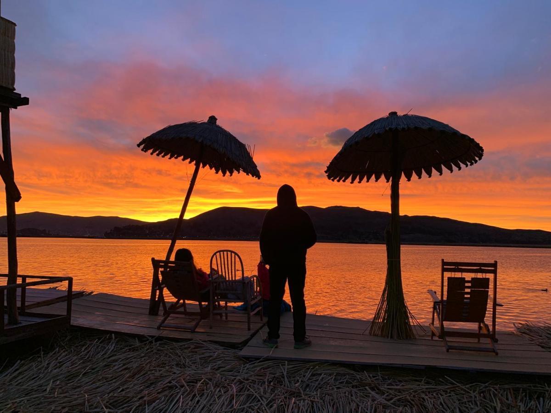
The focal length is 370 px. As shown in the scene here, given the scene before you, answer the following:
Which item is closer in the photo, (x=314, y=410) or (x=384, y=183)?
(x=314, y=410)

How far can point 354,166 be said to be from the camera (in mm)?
6680

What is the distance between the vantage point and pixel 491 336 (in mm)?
4715

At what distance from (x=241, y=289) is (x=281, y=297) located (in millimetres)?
1161

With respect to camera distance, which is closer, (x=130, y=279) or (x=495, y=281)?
(x=495, y=281)

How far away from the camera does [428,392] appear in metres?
3.87

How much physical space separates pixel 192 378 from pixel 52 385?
150cm

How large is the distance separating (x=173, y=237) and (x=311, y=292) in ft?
55.0

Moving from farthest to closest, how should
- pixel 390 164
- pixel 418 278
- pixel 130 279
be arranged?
pixel 418 278 → pixel 130 279 → pixel 390 164

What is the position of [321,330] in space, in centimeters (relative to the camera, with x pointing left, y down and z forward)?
(-70, 190, 568)

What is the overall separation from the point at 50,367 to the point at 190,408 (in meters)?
2.06

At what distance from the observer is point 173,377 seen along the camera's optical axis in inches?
160

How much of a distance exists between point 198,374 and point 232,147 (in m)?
3.58

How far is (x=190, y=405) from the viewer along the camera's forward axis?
141 inches

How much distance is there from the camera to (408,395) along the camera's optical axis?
3.77m

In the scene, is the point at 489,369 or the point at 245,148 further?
the point at 245,148

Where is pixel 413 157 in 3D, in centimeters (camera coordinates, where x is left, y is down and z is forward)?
(-237, -85, 637)

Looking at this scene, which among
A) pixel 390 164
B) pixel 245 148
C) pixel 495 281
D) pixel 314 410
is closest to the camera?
pixel 314 410

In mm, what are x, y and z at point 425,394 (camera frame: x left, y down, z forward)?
(-1544, 1937, 3824)

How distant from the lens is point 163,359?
14.9ft

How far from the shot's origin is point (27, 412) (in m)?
3.44

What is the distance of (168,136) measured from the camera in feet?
19.5

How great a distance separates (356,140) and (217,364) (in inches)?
129
